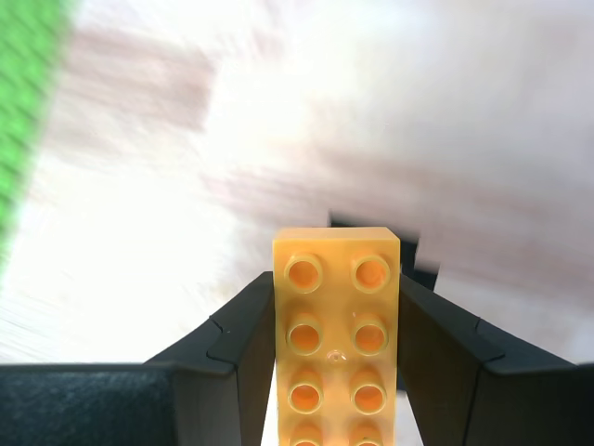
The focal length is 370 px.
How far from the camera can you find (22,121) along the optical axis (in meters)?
0.21

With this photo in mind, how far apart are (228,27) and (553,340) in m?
0.25

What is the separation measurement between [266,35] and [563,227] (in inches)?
7.67

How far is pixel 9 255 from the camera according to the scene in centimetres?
21.2

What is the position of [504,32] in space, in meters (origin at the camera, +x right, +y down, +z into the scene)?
(0.110, -0.104, 0.198)

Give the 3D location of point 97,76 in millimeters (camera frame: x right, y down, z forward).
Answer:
(-118, -84, 209)

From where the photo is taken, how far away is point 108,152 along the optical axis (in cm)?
20.9

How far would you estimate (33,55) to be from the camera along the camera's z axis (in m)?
0.21

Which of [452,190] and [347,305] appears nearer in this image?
[347,305]

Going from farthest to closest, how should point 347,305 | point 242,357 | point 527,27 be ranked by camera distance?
point 527,27, point 347,305, point 242,357

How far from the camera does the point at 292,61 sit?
204 millimetres

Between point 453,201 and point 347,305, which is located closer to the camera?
point 347,305

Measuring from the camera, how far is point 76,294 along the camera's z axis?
0.21 m

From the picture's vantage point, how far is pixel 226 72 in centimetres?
20.5

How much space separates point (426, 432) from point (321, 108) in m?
0.17

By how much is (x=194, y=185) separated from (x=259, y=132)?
4.7cm

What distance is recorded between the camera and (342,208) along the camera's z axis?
0.20 meters

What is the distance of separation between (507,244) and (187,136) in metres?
0.19

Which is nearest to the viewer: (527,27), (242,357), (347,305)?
(242,357)

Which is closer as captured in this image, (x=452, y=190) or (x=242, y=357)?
(x=242, y=357)

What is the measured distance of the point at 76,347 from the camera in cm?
21.1

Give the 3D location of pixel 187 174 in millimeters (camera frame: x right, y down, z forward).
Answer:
(-66, -27, 207)

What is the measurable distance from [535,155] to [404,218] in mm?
79
